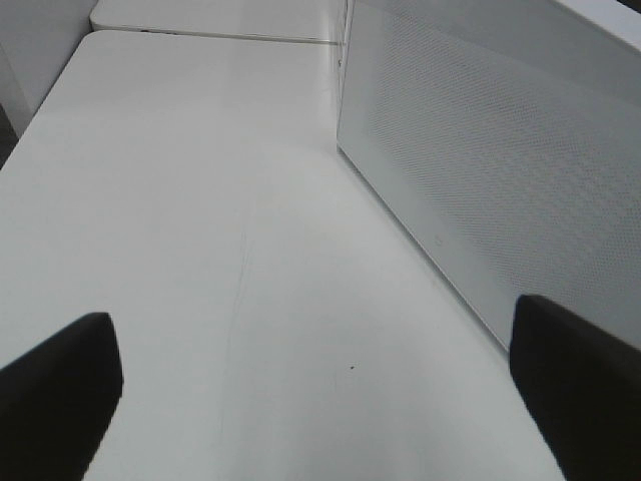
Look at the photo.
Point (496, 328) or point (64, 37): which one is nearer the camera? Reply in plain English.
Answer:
Of point (64, 37) and point (496, 328), the one nearer the lens is point (496, 328).
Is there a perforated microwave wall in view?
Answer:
Yes.
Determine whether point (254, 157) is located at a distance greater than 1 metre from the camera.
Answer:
No.
